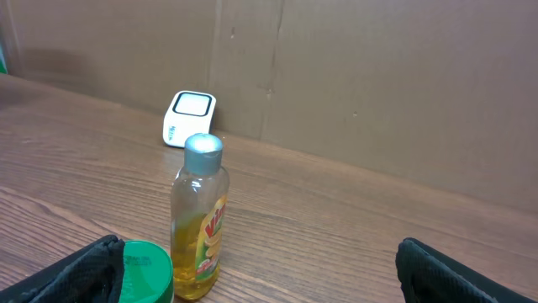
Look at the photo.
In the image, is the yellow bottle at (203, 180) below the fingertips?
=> no
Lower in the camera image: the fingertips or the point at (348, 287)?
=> the point at (348, 287)
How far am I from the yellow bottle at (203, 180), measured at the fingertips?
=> 13.8 cm
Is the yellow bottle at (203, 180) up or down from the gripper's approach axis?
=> down
